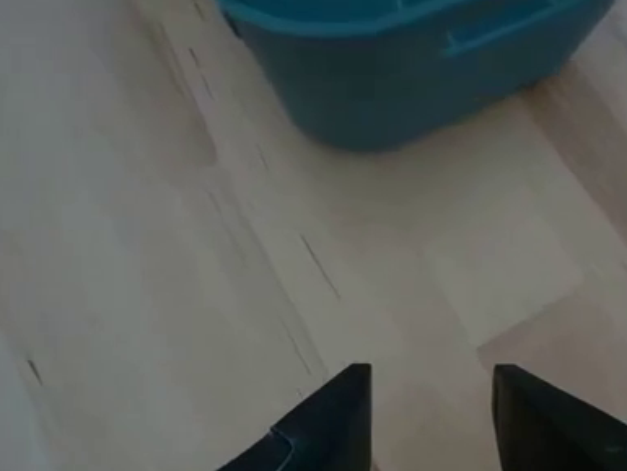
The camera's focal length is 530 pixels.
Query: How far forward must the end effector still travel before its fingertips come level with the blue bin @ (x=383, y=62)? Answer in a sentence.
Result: The forward distance from the fingertips along the approach axis to the blue bin is 4.6 centimeters.
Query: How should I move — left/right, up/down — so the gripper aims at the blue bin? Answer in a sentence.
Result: Centering the claw on the blue bin means moving it 1.0 centimeters to the left and 6.2 centimeters up.
